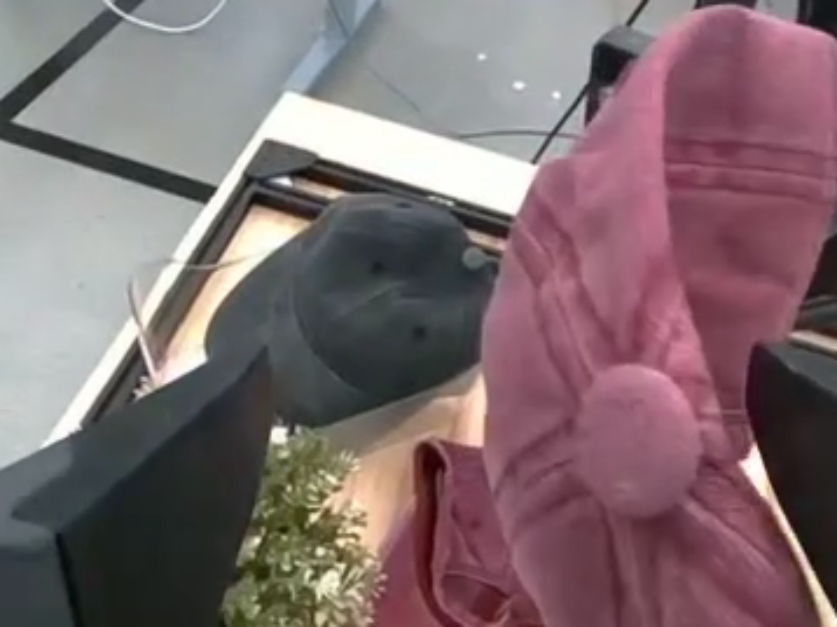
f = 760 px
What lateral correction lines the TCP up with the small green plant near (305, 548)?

left by 8.2 cm

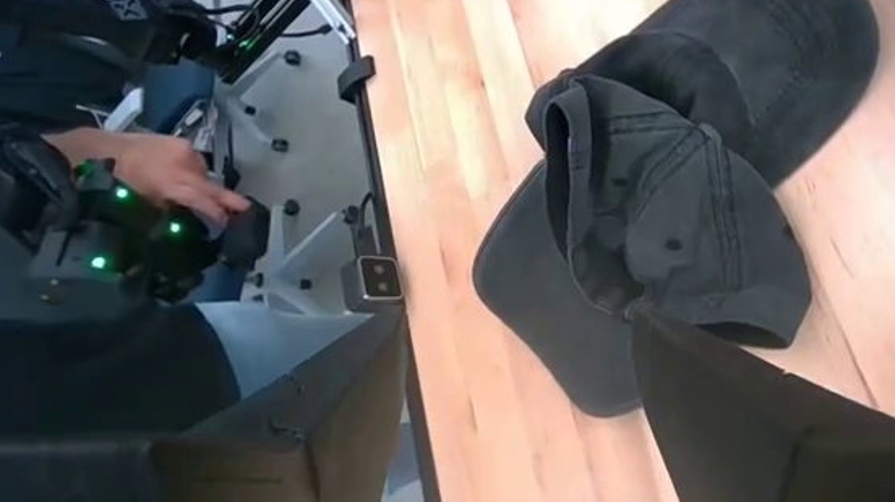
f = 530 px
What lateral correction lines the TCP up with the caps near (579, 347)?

right by 6.4 cm

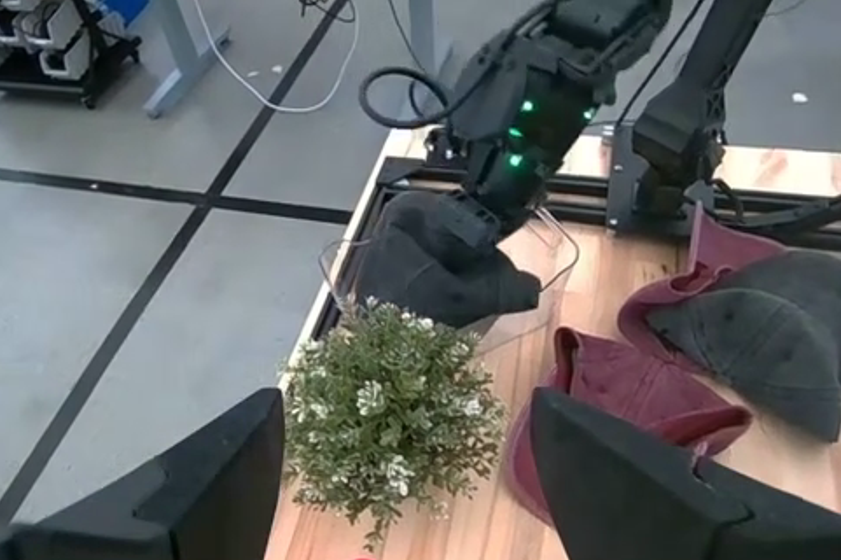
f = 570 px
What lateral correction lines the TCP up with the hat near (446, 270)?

right by 7.0 cm

